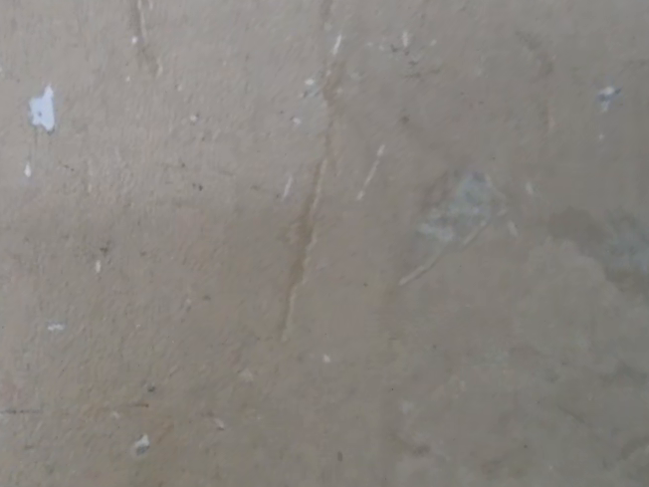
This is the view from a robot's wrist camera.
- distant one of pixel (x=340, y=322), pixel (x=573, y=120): pixel (x=573, y=120)
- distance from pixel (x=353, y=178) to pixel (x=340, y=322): 28 mm
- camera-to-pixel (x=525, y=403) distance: 151 mm
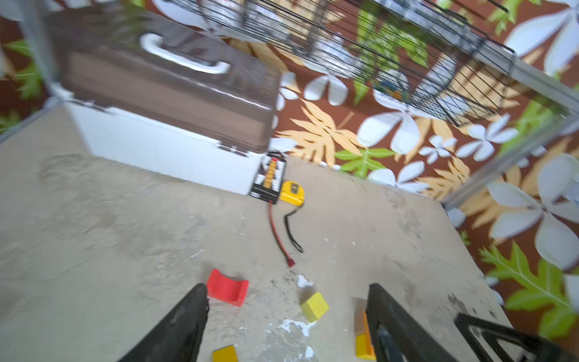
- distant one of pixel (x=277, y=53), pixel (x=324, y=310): pixel (x=277, y=53)
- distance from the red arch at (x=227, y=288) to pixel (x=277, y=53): 450 mm
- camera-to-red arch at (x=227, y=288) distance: 326 mm
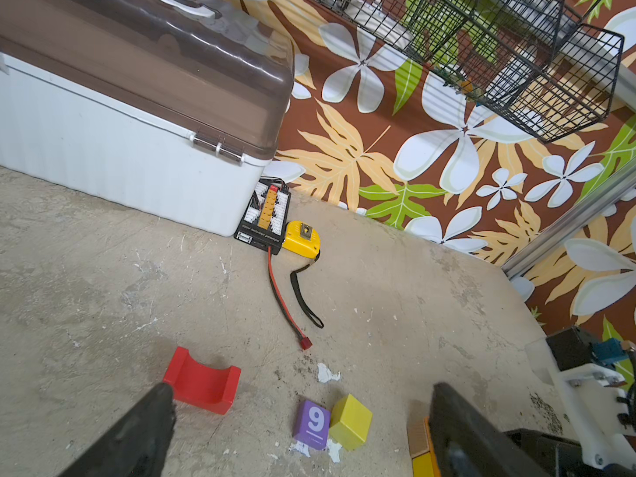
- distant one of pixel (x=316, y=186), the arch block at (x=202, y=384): pixel (x=316, y=186)
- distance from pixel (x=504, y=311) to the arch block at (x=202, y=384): 615 mm
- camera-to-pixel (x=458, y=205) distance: 676 mm
